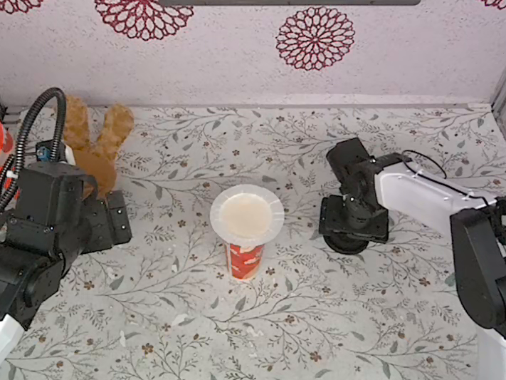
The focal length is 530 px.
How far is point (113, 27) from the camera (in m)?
1.116
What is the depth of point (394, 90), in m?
1.264
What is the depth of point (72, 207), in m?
0.556
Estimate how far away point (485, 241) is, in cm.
55.3
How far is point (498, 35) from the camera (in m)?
1.137
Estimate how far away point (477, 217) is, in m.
0.563
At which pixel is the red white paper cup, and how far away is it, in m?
(245, 263), 0.899 m
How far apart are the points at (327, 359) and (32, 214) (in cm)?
57.0
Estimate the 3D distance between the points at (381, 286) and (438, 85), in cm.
53.4
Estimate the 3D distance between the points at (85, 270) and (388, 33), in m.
0.790
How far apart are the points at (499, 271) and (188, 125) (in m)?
0.784
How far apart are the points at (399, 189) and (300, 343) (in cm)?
34.3
